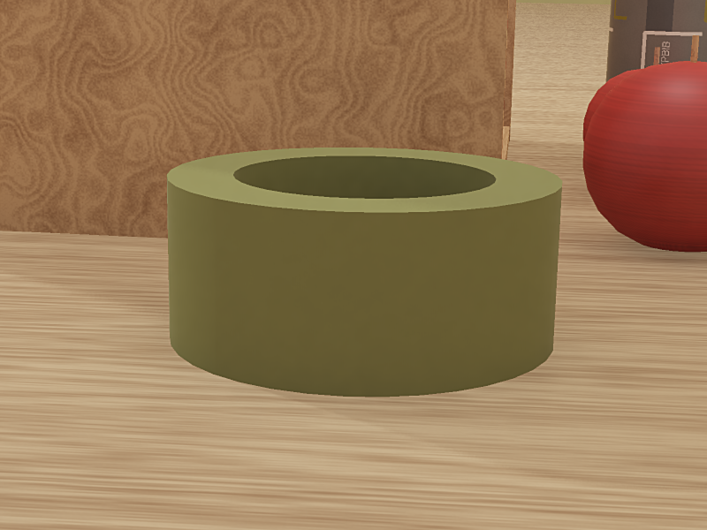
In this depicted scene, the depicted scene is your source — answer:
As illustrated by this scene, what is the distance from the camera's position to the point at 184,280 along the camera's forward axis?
346 mm

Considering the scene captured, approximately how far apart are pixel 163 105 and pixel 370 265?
20.3cm

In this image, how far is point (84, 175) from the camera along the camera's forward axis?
19.86 inches

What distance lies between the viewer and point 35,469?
27.5cm

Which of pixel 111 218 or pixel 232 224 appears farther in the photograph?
pixel 111 218

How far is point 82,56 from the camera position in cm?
49.3

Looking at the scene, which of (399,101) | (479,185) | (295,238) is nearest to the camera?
(295,238)

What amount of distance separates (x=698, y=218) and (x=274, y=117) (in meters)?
0.164

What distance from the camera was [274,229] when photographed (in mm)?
319

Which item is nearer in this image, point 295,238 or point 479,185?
point 295,238

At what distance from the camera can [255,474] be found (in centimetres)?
27.4

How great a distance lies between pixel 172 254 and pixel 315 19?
0.157 m

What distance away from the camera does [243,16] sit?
0.482 metres

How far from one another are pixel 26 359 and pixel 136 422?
6.1cm

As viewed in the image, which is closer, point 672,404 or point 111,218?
point 672,404

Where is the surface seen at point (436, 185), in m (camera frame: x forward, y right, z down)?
(0.400, 0.026, -0.025)

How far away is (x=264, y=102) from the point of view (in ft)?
1.601

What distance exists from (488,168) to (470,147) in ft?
0.321

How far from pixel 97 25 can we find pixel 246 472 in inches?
10.46

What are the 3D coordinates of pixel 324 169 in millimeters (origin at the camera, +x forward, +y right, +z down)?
(404, -9, -31)

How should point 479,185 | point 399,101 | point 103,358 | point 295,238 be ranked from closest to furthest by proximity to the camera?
point 295,238 → point 103,358 → point 479,185 → point 399,101

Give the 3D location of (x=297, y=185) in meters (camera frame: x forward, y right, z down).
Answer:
(0.401, -0.018, -0.025)

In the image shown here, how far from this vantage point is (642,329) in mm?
390
